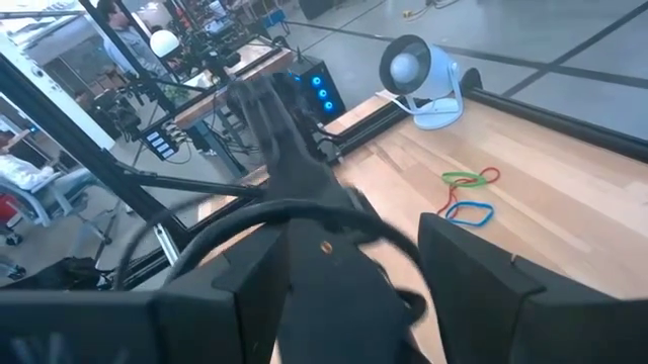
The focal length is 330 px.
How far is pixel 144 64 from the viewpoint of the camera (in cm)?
255.6

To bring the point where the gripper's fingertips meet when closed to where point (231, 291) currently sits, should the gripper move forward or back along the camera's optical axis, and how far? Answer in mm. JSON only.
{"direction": "back", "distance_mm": 50}

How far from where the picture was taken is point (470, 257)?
7.4 cm

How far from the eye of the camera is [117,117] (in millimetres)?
2358

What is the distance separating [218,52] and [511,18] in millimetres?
2575

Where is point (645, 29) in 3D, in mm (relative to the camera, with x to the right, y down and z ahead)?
(2001, -920, 2010)

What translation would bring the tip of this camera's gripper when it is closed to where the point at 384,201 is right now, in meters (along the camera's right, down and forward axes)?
(0.104, 0.024, 0.495)

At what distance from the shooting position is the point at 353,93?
314.1cm

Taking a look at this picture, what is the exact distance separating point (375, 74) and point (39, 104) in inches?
120.74

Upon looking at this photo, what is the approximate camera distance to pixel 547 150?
521mm

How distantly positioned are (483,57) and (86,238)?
13.328 feet

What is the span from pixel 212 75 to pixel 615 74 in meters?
2.424

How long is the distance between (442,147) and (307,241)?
0.546 meters

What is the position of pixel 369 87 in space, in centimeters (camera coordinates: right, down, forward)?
(44.5, -86.7, 309.8)

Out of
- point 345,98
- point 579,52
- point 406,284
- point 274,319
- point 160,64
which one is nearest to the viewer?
point 274,319

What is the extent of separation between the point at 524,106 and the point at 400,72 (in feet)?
0.778

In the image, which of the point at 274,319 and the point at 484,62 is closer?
the point at 274,319

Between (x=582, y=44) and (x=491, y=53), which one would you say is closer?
(x=582, y=44)

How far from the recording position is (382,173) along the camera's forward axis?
66.8 centimetres

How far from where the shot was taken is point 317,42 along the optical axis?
16.337ft

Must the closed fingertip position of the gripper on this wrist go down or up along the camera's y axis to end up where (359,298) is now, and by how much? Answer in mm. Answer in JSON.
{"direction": "down", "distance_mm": 37}

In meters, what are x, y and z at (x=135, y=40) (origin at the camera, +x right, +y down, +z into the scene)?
(-1.504, -1.109, 2.602)

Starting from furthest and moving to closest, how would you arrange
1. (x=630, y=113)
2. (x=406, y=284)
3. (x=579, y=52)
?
(x=579, y=52), (x=630, y=113), (x=406, y=284)

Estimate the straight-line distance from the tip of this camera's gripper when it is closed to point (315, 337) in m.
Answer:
0.067

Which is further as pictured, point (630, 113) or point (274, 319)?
point (630, 113)

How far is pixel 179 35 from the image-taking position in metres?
2.511

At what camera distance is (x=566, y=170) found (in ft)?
1.567
